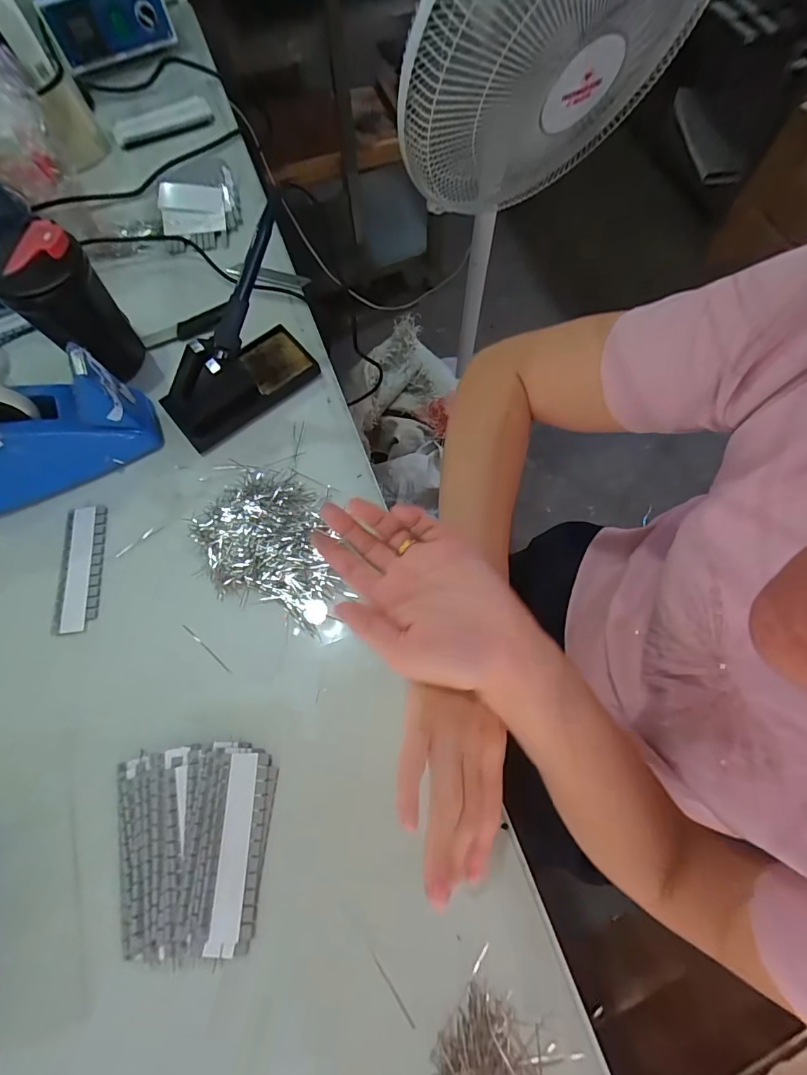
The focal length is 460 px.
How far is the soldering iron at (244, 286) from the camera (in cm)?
41.1
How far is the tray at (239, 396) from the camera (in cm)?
47.6
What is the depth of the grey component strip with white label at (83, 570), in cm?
44.2
